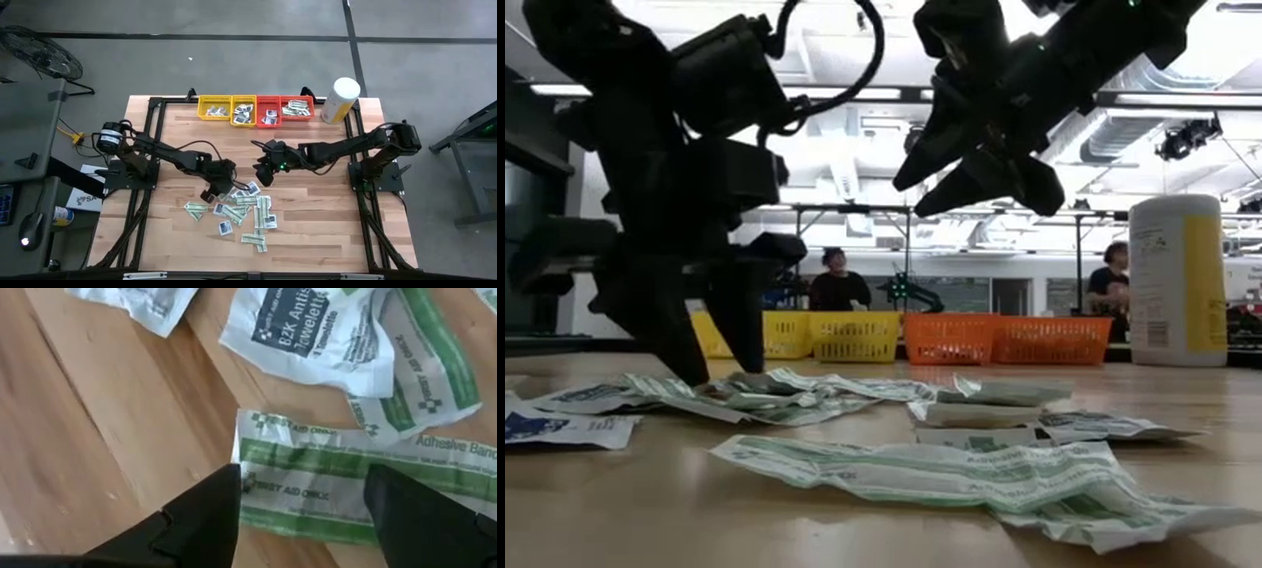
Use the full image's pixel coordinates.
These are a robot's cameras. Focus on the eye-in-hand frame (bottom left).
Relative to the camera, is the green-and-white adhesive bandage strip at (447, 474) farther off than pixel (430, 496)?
Yes.
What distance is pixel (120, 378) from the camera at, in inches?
Roughly 5.0 in.
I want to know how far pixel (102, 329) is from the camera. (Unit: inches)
Roughly 5.0 in.
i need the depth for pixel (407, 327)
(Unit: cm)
Roughly 10.2 cm.
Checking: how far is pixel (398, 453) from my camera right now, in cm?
Roughly 10.3 cm.
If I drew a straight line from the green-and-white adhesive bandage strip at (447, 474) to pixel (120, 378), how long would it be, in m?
Roughly 0.106 m.
